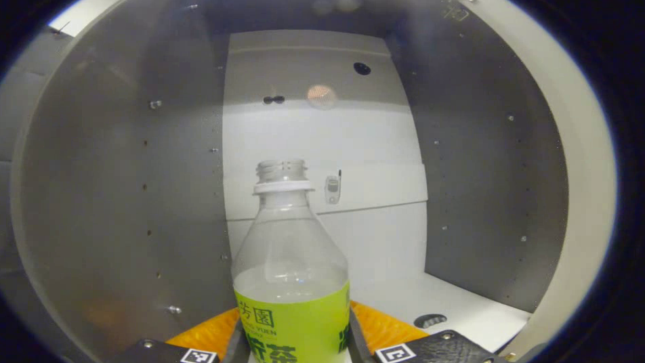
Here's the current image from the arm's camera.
foreground pick, the green label at (301, 336) vs point (257, 135)	The green label at (301, 336)
direct distance the green label at (301, 336)–the white cabinet shelf at (450, 299)	30.4 cm
distance point (194, 200) to point (444, 150)	38.8 cm
distant one of point (241, 59), the white cabinet shelf at (450, 299)	Point (241, 59)
point (194, 200) behind point (135, 54) (depth)	12.2 cm
point (391, 59) range from camera	43.0 cm
